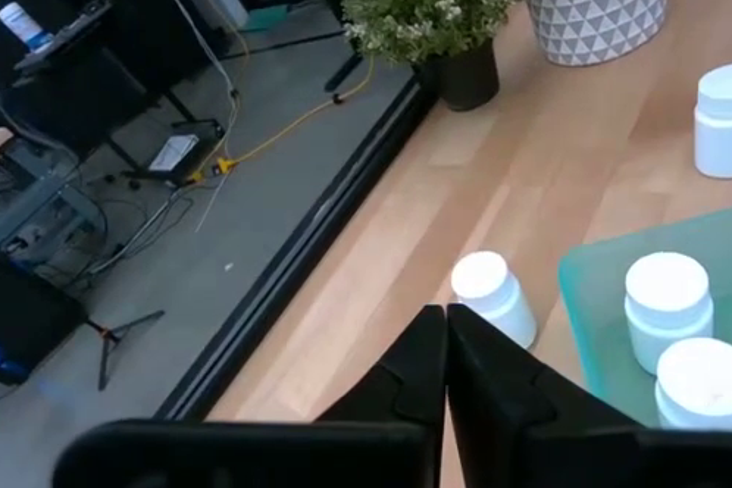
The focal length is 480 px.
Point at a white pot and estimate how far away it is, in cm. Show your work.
Pixel: (597, 11)
Opposite edges: (532, 19), (663, 19)
Span in pixels = 663 − 532 = 131 px
True span ≈ 12.6 cm
Depth = focal length × true span / span in pixels = 480 × 12.6 / 131 = 46.2 cm
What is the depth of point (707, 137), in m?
0.320
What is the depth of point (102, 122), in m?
3.291
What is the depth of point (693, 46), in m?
0.441
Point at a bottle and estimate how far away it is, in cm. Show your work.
Pixel: (731, 110)
Opposite edges: (731, 65), (731, 177)
Span in pixels = 177 − 65 = 112 px
True span ≈ 7.5 cm
Depth = focal length × true span / span in pixels = 480 × 7.5 / 112 = 32.1 cm
